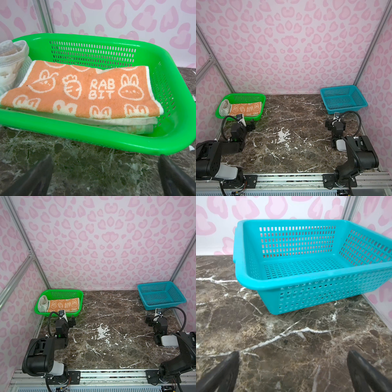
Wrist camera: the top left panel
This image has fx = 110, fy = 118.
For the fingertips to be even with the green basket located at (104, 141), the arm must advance 1.5 cm.
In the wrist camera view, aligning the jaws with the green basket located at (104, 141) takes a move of 0.1 cm to the right and 0.6 cm up.
